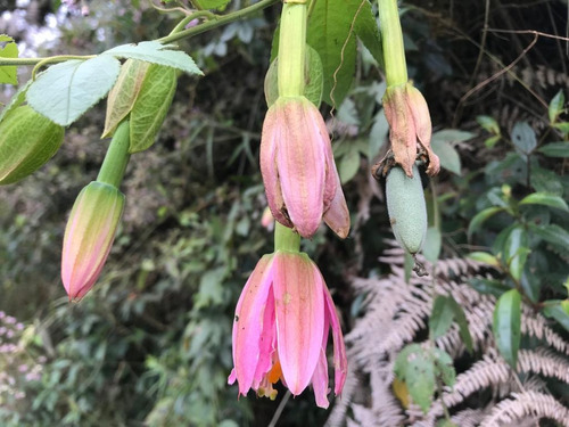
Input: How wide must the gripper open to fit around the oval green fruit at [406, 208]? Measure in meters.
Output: about 0.014 meters
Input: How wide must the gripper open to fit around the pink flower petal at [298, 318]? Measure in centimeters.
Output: about 1.8 centimeters
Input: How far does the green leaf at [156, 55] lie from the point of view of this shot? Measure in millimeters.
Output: about 311 millimeters
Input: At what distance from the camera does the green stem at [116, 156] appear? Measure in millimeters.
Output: about 349 millimeters
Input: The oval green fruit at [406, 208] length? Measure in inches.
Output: about 1.3 inches
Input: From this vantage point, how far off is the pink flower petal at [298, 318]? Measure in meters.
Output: about 0.315 meters
